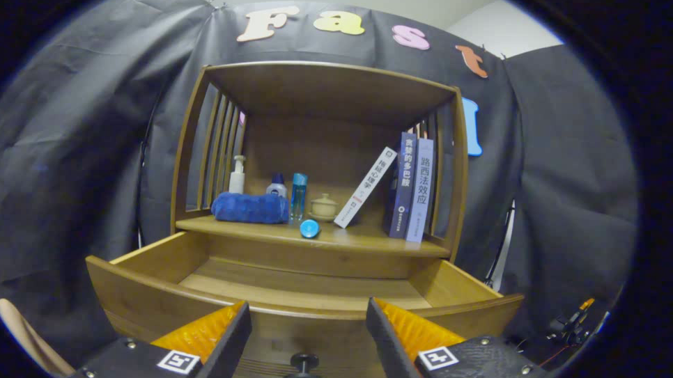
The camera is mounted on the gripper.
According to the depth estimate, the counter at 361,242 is 40 cm from the camera.
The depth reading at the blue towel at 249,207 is 45 cm.
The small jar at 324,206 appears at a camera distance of 61 cm.
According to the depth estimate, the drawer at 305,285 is 41 cm from the camera.
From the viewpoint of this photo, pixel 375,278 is 48 cm away.
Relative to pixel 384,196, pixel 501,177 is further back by 14 cm.
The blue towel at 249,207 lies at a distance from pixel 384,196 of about 43 cm.
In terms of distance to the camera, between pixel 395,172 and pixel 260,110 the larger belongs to pixel 260,110.
